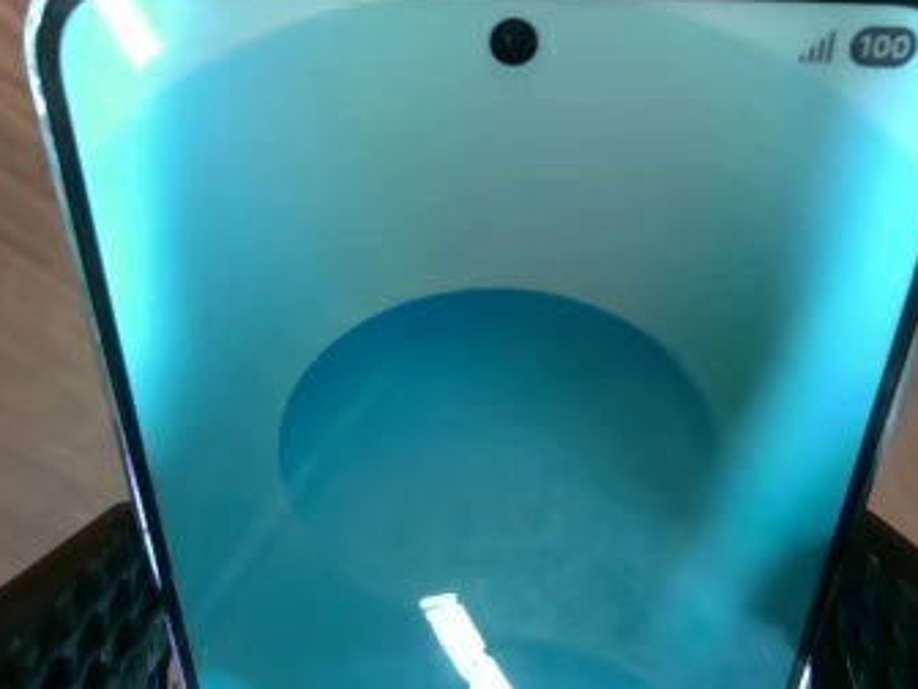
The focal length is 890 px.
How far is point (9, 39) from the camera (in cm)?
11.8
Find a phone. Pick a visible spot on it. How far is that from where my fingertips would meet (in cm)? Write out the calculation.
Where the fingertips would meet: pixel (484, 557), depth ~ 9.5 cm
Phone: pixel (506, 203), depth ~ 6.8 cm
Ahead = object depth - fingertip depth = 6.8 - 9.5 = -2.7 cm
Right of the fingertips ~ 0.2 cm
Down from the fingertips ~ -3.7 cm
Straight-line distance = sqrt(ahead**2 + right**2 + down**2) = sqrt((-2.7)**2 + 0.2**2 + (-3.7)**2) = 4.6 cm
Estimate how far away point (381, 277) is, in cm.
7.1
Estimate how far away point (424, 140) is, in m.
0.07
